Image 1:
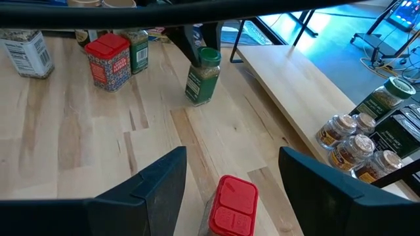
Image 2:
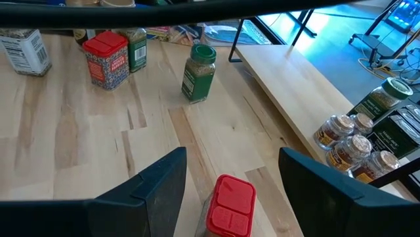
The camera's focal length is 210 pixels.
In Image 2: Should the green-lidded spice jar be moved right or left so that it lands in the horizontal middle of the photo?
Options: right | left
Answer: left
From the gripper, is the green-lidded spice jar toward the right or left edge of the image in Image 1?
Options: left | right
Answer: right
